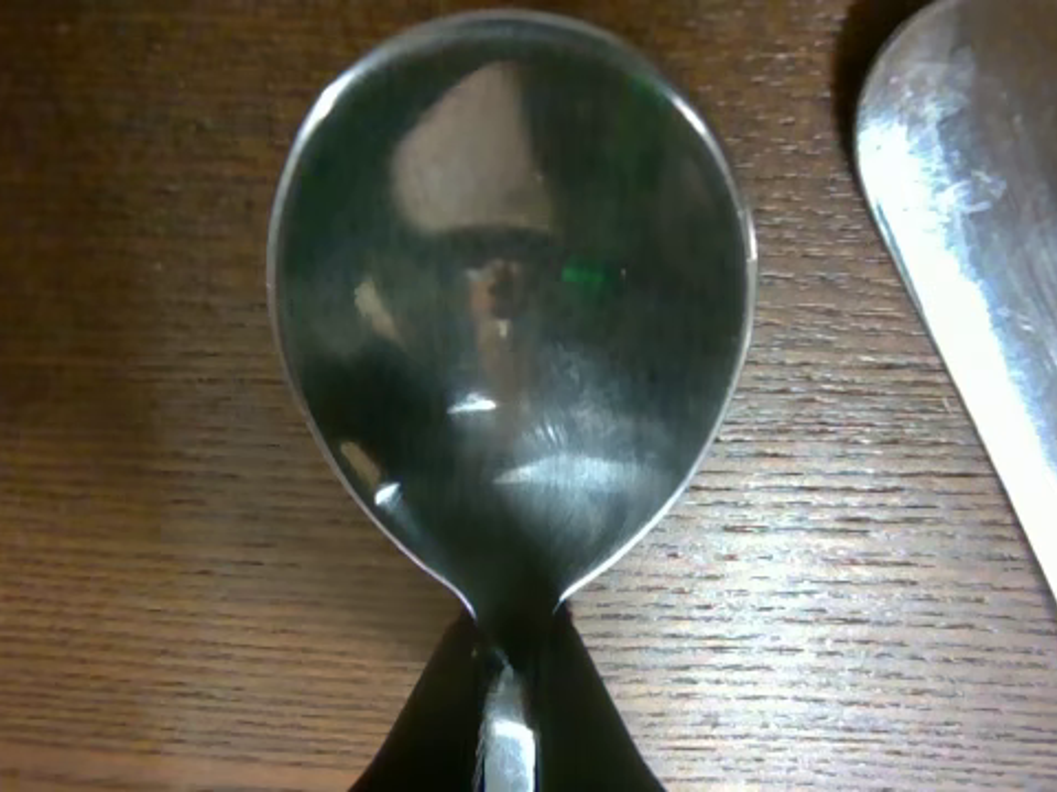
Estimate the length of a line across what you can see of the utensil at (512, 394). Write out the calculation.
Physical size ≈ 4.8 cm
Opposite edges: (327, 457), (748, 315)
Size in the image = √((748 - 327)² + (457 - 315)²) = 444 px
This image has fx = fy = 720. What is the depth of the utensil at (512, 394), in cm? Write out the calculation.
Depth = focal length · physical size / size in the image = 720 · 4.8 / 444 = 7.8 cm
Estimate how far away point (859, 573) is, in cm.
8.9
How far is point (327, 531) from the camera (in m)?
0.088
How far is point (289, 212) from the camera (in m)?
0.070
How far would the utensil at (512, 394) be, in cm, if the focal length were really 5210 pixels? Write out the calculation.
Depth = focal length · physical size / size in the image = 5210 · 4.8 / 444 = 56.3 cm
